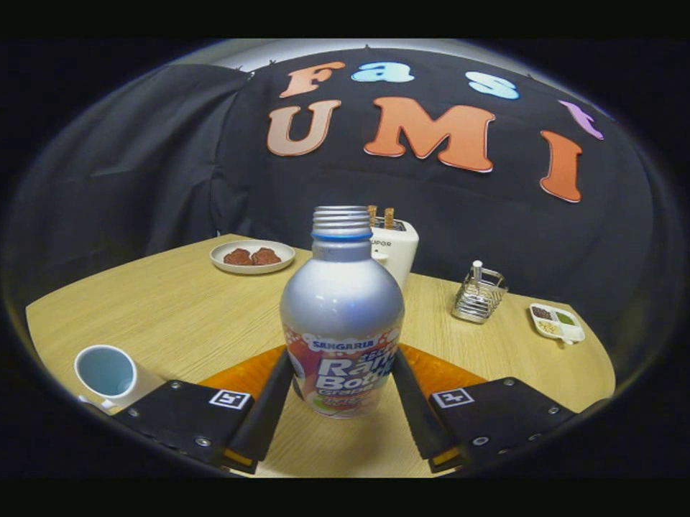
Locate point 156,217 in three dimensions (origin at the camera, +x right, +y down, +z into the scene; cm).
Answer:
(-78.0, -20.4, 70.4)

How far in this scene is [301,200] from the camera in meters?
0.802

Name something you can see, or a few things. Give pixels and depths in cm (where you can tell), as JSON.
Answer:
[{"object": "silver bottle", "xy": [341, 301], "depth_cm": 10.0}, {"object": "white cup", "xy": [107, 373]}, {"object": "wooden table", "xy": [179, 309], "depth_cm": 31.2}, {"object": "plate", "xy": [252, 256]}, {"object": "small divided dish", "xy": [557, 322]}, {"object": "orange coaster", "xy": [240, 375], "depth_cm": 9.8}]

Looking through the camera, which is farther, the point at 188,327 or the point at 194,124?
the point at 194,124

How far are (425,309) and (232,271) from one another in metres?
0.433

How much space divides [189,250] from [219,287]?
0.298m

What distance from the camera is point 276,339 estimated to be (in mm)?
301

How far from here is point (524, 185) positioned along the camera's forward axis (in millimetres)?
506

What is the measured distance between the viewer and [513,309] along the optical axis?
44.9cm

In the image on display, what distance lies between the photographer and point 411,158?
625 mm

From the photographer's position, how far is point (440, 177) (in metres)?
0.612

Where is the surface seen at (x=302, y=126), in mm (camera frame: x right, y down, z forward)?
(-153, -566, 712)

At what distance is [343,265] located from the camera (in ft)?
0.356

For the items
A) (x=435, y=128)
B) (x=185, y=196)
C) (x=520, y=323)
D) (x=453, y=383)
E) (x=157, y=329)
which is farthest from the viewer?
(x=185, y=196)

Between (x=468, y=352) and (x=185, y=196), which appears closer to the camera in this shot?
(x=468, y=352)

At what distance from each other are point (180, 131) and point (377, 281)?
1.085m

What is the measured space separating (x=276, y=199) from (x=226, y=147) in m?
0.401

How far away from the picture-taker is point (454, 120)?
1.722ft
